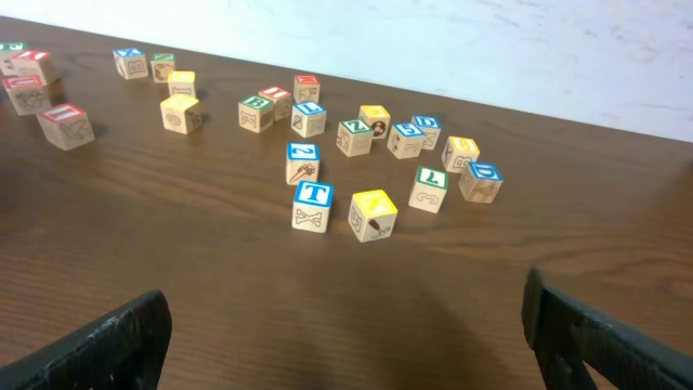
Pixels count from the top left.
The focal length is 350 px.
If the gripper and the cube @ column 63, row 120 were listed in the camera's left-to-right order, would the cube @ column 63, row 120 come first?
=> yes
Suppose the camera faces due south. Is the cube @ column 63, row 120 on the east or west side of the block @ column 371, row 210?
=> east
